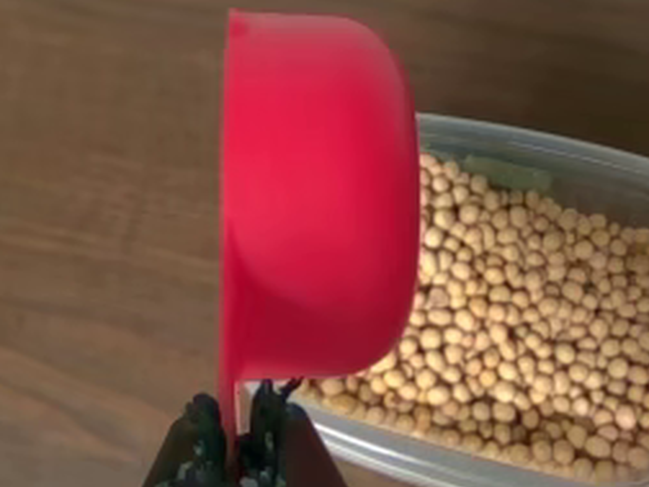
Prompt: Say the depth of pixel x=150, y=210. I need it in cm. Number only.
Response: 36.8

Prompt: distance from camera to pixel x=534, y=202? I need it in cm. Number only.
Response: 30.6

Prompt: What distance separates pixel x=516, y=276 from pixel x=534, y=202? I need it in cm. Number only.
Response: 2.8

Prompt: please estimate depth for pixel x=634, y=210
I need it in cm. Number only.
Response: 30.2

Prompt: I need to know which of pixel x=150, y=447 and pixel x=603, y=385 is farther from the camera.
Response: pixel x=150, y=447

